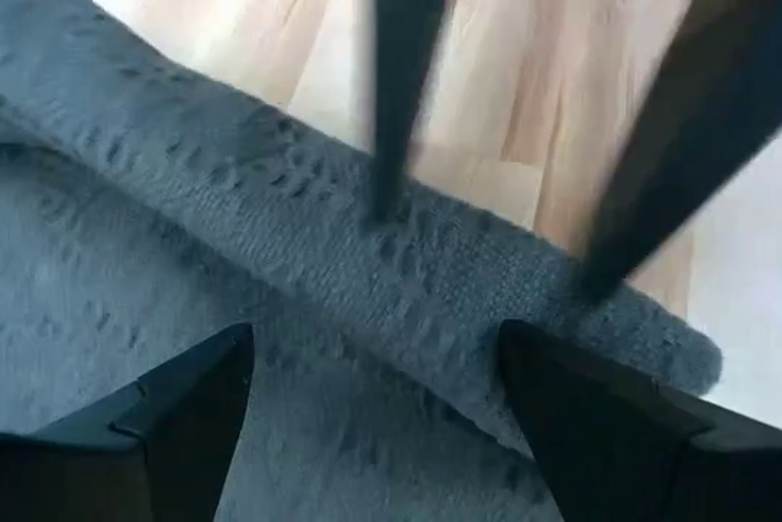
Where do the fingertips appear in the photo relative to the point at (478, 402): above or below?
above
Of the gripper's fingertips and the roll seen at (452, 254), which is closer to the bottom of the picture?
the gripper's fingertips
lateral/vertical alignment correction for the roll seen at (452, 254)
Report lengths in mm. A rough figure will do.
right 16, up 21
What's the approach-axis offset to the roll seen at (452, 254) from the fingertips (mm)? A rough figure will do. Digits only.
6
